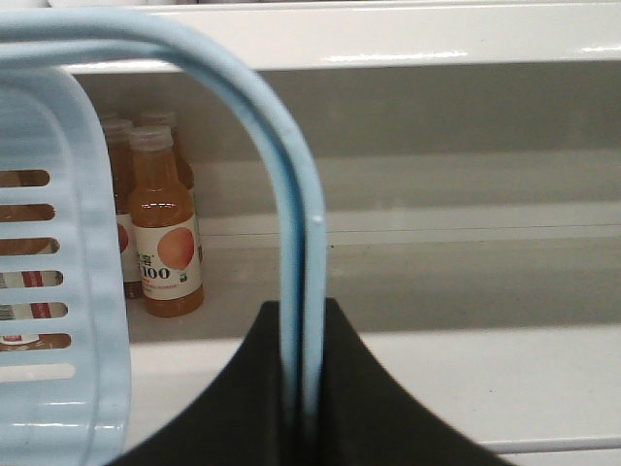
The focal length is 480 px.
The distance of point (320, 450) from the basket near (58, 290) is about 17.3 cm.
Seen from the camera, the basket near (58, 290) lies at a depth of 21.8 cm.
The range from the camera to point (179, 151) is 49.9 cm.
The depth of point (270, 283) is 56.6 cm.
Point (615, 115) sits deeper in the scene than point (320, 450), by 50.5 cm.
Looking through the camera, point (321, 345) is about 9.5 cm away.
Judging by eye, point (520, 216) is 64.8 cm from the camera.
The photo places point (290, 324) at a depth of 10.0 cm.
